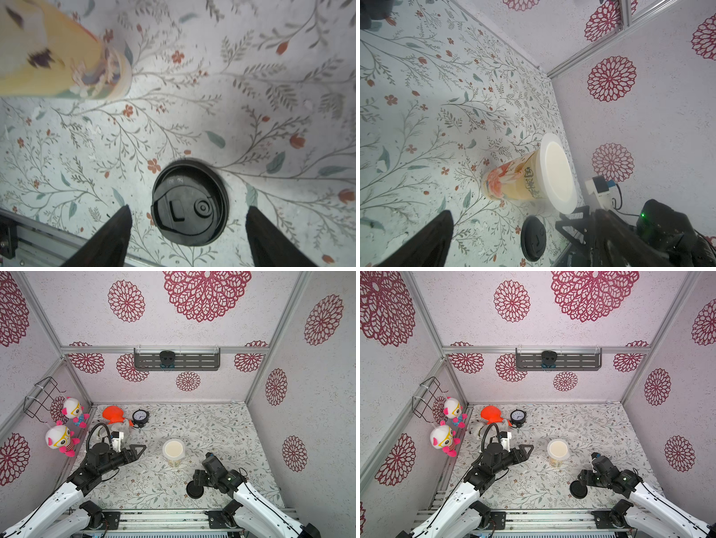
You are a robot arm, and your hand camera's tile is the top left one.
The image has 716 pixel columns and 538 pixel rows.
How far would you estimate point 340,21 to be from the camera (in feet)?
0.363

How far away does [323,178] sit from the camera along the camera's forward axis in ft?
0.406

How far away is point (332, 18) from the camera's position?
11.2 cm

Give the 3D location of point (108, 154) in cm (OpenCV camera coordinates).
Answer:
(-9.7, 2.8, 21.9)

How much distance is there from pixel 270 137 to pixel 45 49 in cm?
18.9

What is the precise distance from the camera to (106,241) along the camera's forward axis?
72 millimetres

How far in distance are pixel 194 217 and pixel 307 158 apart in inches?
4.73

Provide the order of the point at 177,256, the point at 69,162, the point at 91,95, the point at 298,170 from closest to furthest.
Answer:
the point at 298,170 → the point at 91,95 → the point at 177,256 → the point at 69,162

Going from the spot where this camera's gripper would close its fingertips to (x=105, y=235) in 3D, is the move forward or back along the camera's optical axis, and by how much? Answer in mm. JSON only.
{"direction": "back", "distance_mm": 23}

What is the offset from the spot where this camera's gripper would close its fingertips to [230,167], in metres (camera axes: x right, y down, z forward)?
(0.048, -0.015, 0.059)

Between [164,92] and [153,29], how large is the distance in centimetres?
7.1

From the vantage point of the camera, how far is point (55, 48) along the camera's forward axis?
4.38 inches

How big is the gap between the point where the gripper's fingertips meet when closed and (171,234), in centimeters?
8.9

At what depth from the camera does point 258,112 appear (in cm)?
13.9

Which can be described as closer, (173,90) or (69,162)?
(173,90)

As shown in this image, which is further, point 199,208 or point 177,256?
point 177,256

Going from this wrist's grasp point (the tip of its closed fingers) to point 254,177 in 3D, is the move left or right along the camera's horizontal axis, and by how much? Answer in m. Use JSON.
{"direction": "right", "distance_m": 0.070}

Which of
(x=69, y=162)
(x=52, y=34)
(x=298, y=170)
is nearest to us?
(x=52, y=34)

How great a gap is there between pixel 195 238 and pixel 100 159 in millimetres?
161

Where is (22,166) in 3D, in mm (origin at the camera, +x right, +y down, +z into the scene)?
(-288, 58, 302)

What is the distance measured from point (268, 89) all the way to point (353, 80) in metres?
0.063

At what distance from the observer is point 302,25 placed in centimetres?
12.1

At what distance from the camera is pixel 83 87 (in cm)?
14.4

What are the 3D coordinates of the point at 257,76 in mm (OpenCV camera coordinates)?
(77, -51, 138)

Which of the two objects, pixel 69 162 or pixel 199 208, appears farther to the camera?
pixel 69 162

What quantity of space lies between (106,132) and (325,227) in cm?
26.2

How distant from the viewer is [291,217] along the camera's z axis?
13.6 centimetres
